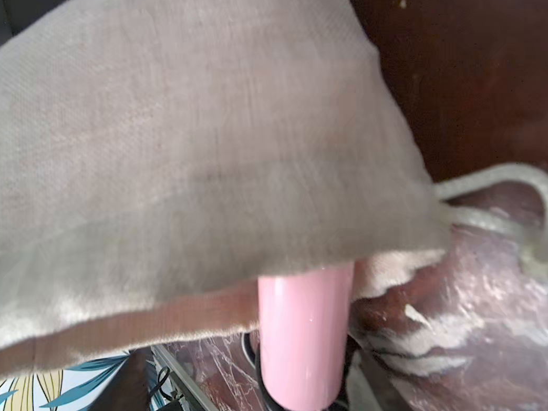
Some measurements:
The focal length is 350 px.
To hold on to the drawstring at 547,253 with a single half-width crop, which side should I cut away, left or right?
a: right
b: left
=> b
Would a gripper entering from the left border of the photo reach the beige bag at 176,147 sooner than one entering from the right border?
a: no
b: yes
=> b
